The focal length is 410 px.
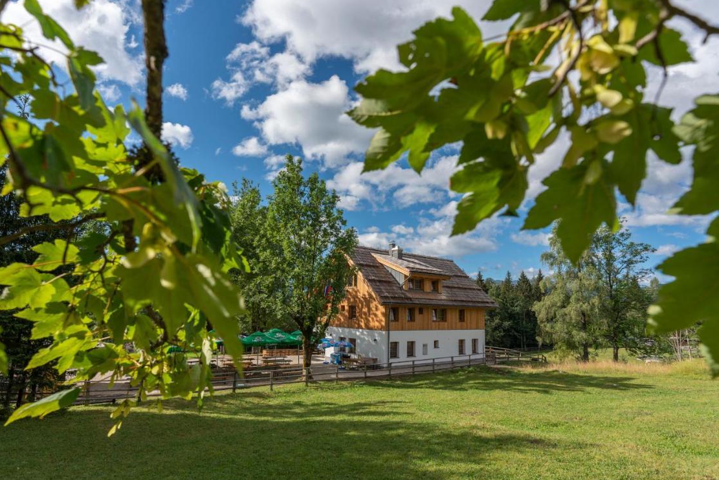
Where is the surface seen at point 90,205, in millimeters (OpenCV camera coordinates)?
(-766, -97, 1135)

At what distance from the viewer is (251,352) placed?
29845 mm

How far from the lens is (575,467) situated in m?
8.17

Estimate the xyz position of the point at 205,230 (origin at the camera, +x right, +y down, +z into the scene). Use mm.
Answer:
(-373, -23, 975)

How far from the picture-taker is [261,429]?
10.5 meters

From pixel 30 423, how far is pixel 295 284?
10893 millimetres

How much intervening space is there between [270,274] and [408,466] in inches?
517

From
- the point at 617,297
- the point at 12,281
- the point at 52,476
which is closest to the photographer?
the point at 12,281

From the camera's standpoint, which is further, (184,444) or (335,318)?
(335,318)

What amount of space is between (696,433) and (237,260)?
14.2 metres

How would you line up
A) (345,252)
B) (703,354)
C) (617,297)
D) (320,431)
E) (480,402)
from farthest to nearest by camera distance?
(617,297) → (345,252) → (480,402) → (320,431) → (703,354)

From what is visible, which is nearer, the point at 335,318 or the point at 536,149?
the point at 536,149

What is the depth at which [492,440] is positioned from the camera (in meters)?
9.75

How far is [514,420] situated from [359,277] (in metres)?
13.5

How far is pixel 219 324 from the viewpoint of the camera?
474 millimetres

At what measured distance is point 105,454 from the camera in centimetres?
832

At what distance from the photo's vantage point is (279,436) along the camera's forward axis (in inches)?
389

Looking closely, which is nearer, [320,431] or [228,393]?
[320,431]

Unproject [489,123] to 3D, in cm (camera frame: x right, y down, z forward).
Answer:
(18, -16, 57)

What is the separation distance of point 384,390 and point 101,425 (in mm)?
10237

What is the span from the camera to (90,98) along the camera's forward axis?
705mm

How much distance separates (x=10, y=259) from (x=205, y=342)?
1231 centimetres

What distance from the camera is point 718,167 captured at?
19.1 inches
